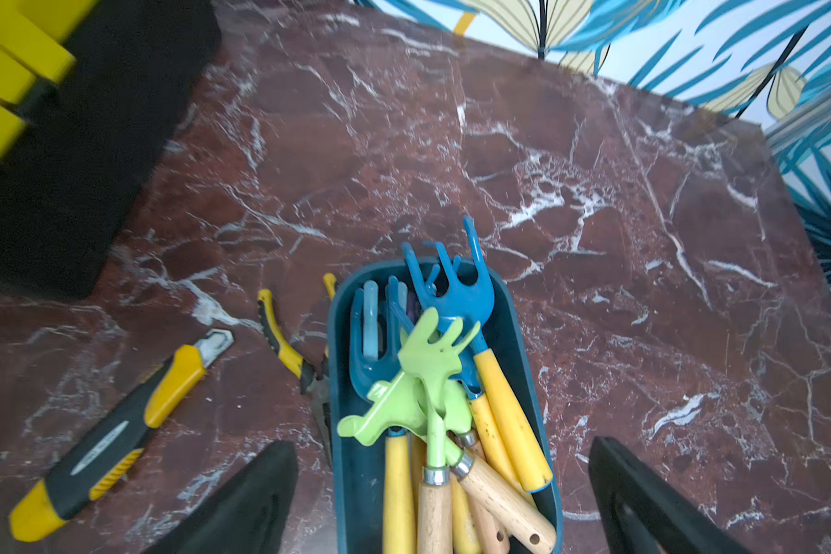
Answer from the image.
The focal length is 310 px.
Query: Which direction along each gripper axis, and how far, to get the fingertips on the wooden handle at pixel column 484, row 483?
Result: It's 3.0 cm right, 13.6 cm down and 7.3 cm forward.
